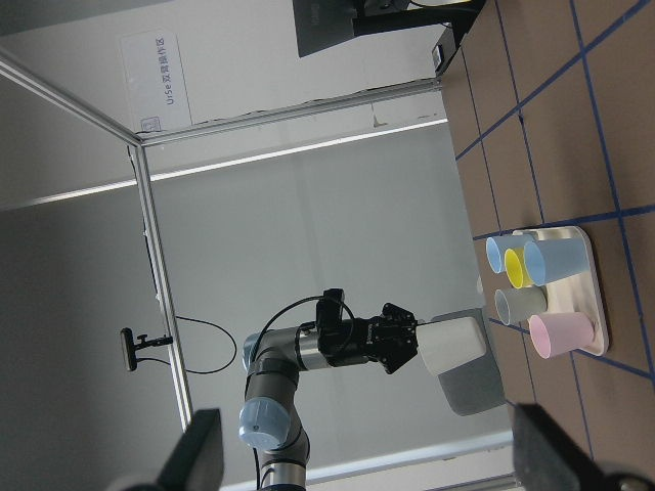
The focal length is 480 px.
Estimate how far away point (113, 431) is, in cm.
260.7
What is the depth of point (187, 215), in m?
2.65
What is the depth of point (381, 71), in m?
2.61
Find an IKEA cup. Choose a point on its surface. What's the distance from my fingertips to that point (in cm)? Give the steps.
Where the fingertips would meet: at (364, 416), depth ~ 16.0 cm
IKEA cup: at (556, 260), depth ~ 75.5 cm
Ahead = object depth - fingertip depth = 75.5 - 16.0 = 59.5 cm
Right of the fingertips ~ 34.8 cm
Down from the fingertips ~ -3.4 cm
Distance = sqrt(ahead**2 + right**2 + down**2) = sqrt(59.5**2 + 34.8**2 + (-3.4)**2) = 69.0 cm
